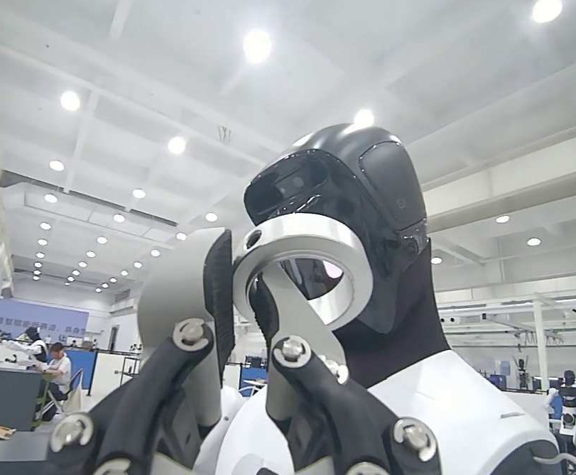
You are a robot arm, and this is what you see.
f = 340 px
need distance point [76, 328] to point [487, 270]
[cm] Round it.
882 cm.
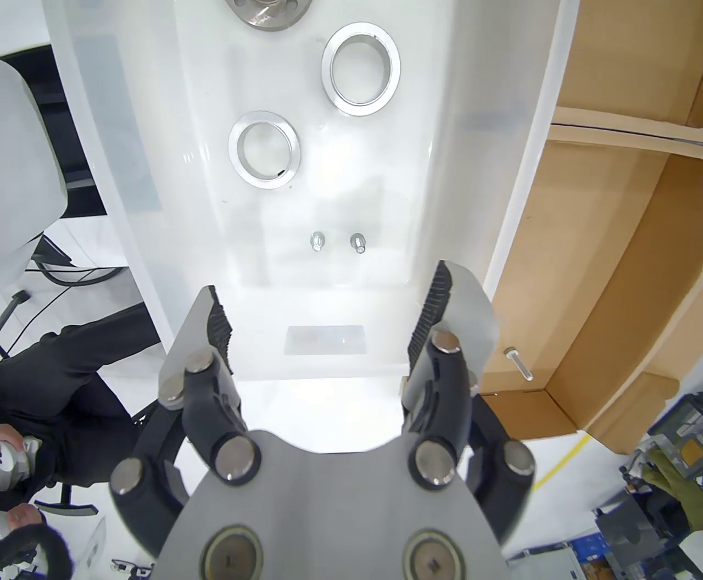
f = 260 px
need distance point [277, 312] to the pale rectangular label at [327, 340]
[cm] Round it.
9 cm.
